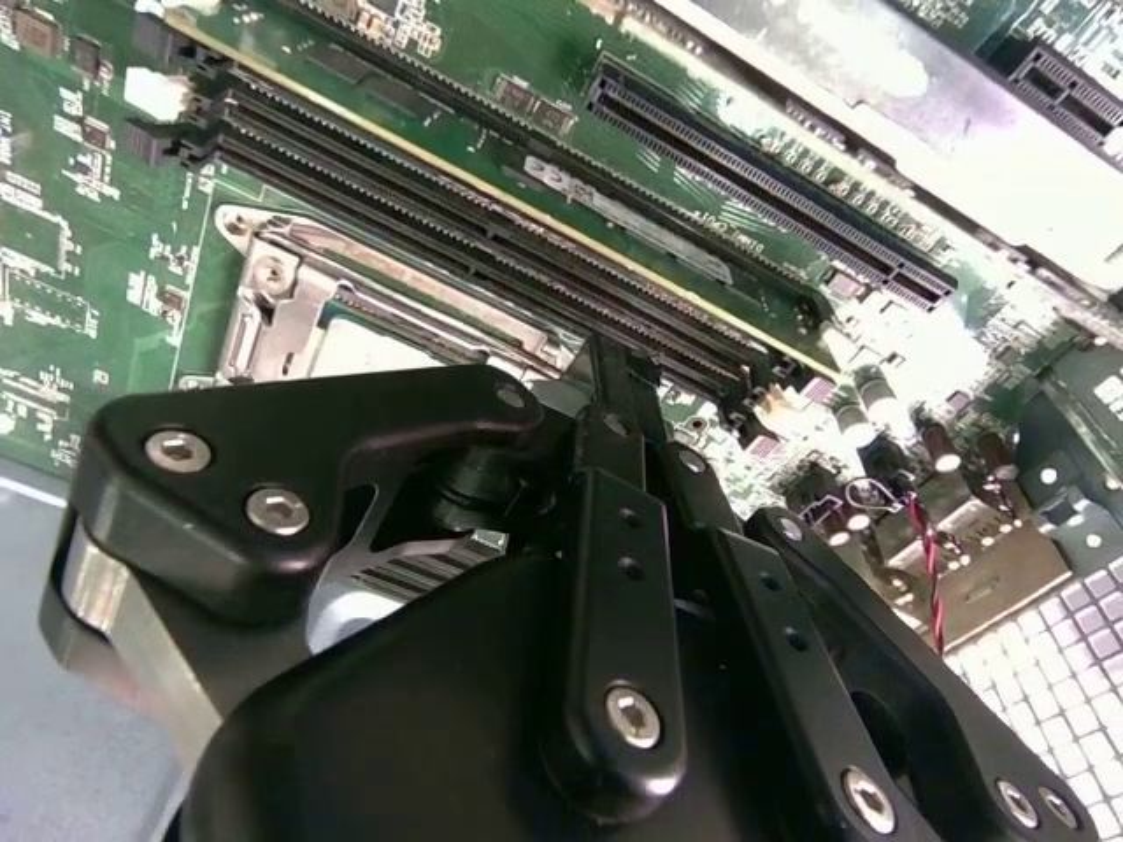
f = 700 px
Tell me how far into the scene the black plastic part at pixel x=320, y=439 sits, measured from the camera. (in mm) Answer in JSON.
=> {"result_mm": 83}
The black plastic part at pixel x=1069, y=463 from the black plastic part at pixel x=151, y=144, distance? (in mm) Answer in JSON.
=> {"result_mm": 220}
